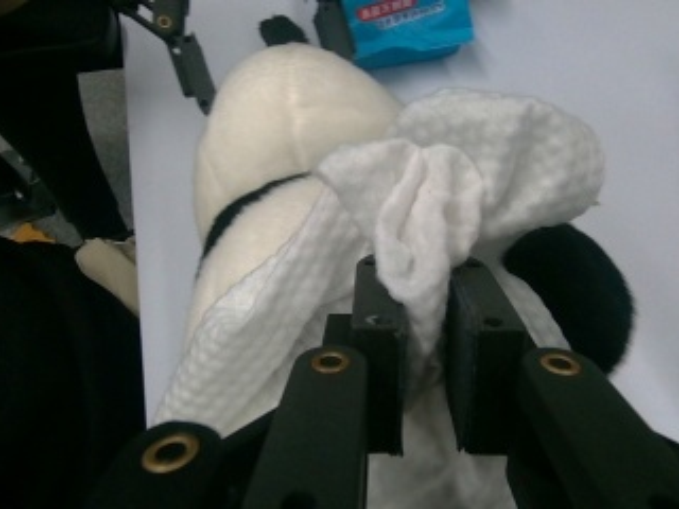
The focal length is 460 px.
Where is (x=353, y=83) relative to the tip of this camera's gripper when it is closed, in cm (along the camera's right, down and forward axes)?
(-1.1, -7.5, 7.2)

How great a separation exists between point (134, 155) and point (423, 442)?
0.35 metres

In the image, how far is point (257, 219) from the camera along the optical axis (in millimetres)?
141

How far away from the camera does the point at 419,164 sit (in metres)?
0.09

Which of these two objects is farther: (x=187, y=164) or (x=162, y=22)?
(x=187, y=164)

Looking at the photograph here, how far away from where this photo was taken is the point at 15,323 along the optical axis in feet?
1.09

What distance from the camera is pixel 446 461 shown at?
0.09 meters

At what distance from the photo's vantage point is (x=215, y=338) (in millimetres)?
98

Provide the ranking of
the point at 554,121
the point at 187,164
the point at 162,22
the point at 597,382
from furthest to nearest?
the point at 187,164
the point at 162,22
the point at 554,121
the point at 597,382

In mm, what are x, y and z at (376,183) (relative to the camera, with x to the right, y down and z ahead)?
(8, -15, 95)

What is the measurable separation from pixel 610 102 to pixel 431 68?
0.463 feet

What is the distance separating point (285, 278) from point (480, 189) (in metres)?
0.04

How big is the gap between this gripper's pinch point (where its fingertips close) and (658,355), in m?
0.20

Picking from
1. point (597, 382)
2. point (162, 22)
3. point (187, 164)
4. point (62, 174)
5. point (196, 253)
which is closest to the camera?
point (597, 382)

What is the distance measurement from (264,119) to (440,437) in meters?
0.13

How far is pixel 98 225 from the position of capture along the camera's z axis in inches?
22.98

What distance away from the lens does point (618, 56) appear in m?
0.36

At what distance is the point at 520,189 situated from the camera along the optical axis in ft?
0.31

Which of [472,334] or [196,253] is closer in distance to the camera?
[472,334]

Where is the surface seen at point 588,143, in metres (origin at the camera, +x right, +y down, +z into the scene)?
(0.052, -0.023, 0.092)

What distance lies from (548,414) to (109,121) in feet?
5.40

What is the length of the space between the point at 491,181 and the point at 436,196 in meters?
0.01

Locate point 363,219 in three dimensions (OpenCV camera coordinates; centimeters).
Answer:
(0.5, -0.7, 9.7)

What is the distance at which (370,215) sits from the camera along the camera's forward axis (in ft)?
0.32

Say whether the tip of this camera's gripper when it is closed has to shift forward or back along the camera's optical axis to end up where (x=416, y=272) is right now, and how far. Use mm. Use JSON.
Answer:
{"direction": "back", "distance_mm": 23}

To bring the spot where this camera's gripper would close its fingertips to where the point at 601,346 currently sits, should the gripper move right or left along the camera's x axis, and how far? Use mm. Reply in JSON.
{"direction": "right", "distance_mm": 54}

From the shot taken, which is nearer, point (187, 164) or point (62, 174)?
point (187, 164)
